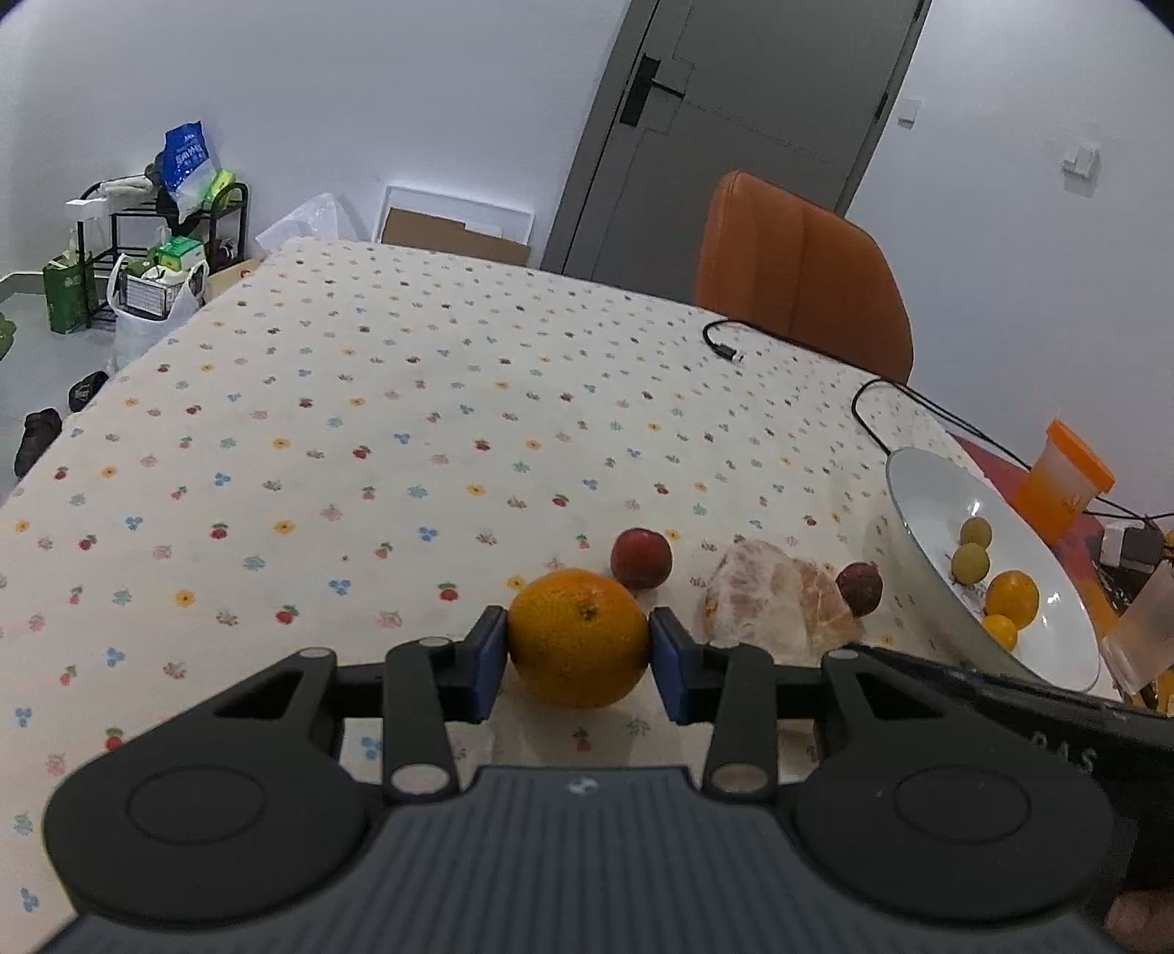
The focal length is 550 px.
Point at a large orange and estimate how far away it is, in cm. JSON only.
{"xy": [577, 630], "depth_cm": 13.0}
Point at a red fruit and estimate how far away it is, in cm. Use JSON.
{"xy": [642, 555], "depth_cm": 19.9}
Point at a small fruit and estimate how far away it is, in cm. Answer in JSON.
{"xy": [968, 564], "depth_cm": 27.3}
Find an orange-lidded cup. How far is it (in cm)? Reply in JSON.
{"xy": [1049, 494], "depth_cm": 40.7}
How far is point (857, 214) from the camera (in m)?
1.420
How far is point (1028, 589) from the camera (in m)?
0.240
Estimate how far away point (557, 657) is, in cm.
12.9
